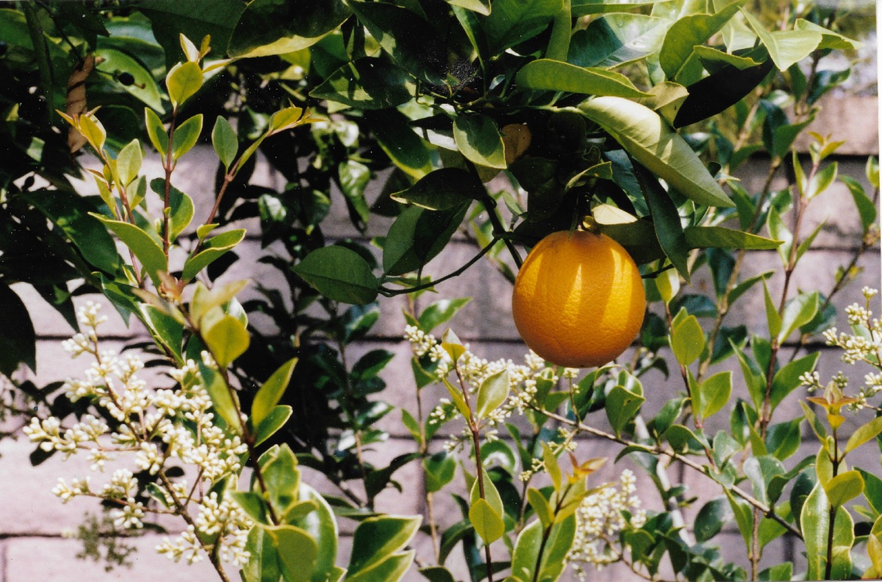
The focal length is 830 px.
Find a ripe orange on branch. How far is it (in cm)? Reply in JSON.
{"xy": [579, 299], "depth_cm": 49.1}
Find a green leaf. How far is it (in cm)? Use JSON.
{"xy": [655, 147], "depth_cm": 44.7}
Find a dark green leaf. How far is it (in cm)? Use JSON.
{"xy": [575, 79], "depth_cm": 43.5}
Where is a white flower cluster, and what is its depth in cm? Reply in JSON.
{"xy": [151, 447], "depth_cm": 41.1}
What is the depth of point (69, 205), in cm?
60.6
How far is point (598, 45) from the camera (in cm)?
50.2
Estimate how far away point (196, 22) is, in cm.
57.2
